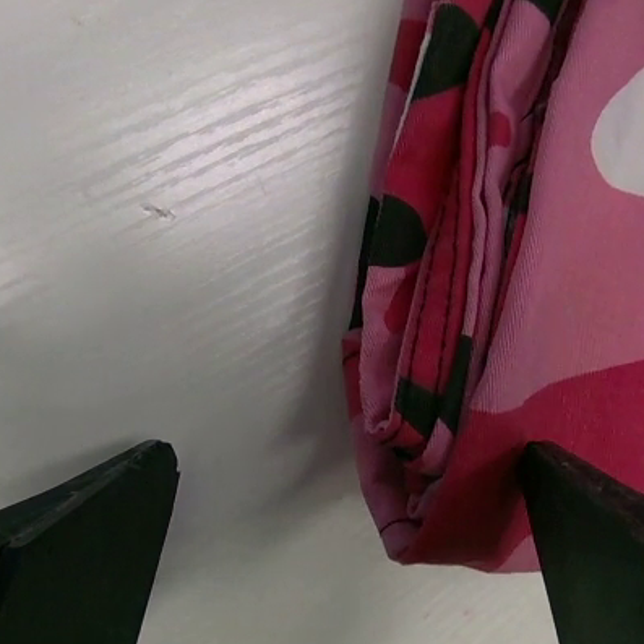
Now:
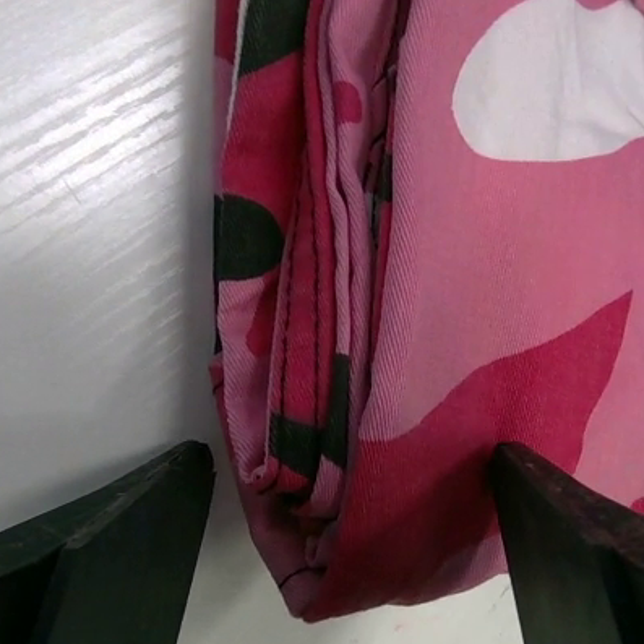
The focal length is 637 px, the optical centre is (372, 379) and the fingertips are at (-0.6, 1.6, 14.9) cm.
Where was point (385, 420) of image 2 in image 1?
[493, 395]
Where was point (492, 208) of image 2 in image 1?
[612, 233]
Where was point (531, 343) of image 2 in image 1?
[628, 358]
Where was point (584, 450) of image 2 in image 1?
out of view
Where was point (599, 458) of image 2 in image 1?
out of view
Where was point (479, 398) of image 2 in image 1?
[576, 396]
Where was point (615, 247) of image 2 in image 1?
out of view
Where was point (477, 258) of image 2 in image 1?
[593, 275]
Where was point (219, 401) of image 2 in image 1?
[351, 368]
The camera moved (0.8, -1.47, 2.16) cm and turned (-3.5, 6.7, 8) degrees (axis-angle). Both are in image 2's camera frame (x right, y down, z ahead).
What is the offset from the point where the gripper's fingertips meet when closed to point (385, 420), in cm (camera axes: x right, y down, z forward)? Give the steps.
In image 1: (493, 395)
Lens distortion: small
Corrected for the turn = (493, 395) rotated by (3.5, -6.7, -8) degrees = (416, 345)
Parallax in y = 345 - 420 = -75 px
Pixels from centre = 345 - 379 = -34 px
Depth = (focal length × move down - pixels from centre × move ahead) / parallax = (637 × (-1.47) - (-34) × 2.16) / (-75) = (-936.39 - (-73.44)) / (-75) = -862.95 / (-75) = 11.5 cm
Right of the camera = (x - centre x) × depth / focal length = (385 - 372) × 11.5 / 637 = 0.2 cm
Down from the camera = (y - centre y) × depth / focal length = (420 - 379) × 11.5 / 637 = 0.7 cm
Offset = (right, down, depth) - fingertips = (0.2, 0.7, 11.5) - (-0.6, 1.6, 14.9) = (0.8, -0.9, -3.4) cm
Would closing now pinch that exact spot? no
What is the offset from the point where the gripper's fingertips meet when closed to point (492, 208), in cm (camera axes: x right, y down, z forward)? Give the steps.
In image 1: (612, 233)
Lens distortion: small
Corrected for the turn = (612, 233) rotated by (3.5, -6.7, -8) degrees = (509, 171)
Parallax in y = 171 - 208 = -37 px
Pixels from centre = 171 - 379 = -208 px
Depth = (focal length × move down - pixels from centre × move ahead) / parallax = (637 × (-1.47) - (-208) × 2.16) / (-37) = (-936.39 - (-449.28)) / (-37) = -487.11 / (-37) = 13.2 cm
Right of the camera = (x - centre x) × depth / focal length = (492 - 372) × 13.2 / 637 = 2.5 cm
Down from the camera = (y - centre y) × depth / focal length = (208 - 379) × 13.2 / 637 = -3.5 cm
Offset = (right, down, depth) - fingertips = (2.5, -3.5, 13.2) - (-0.6, 1.6, 14.9) = (3.1, -5.1, -1.7) cm
Would closing now pinch that exact spot? no
